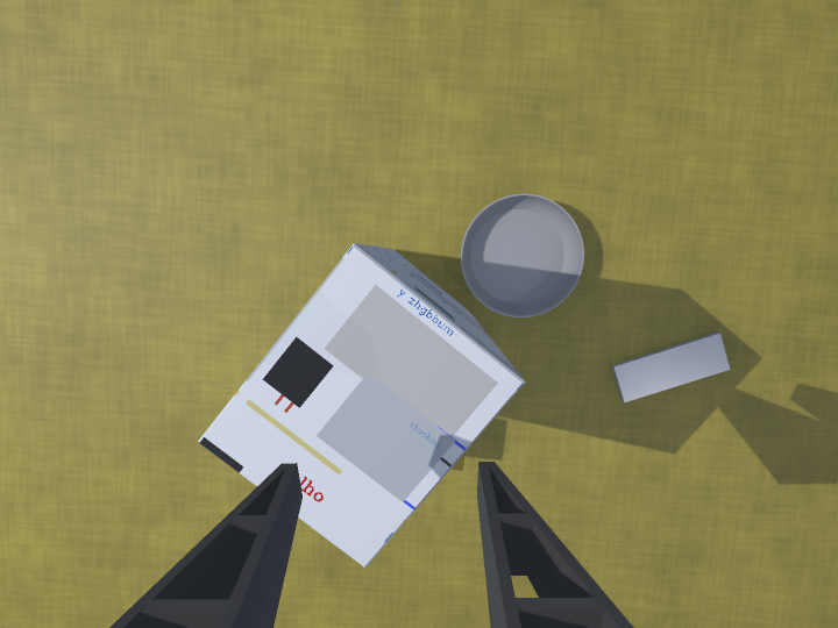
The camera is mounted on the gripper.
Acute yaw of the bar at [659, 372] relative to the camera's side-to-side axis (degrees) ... 18°
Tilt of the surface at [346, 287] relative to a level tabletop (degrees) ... 0°
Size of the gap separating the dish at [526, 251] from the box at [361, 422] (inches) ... 0.4 in
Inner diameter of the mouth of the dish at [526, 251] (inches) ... 3.3 in
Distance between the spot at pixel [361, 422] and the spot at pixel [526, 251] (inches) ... 9.3 in
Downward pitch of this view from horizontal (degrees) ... 83°
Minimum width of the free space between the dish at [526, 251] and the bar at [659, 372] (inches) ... 2.7 in
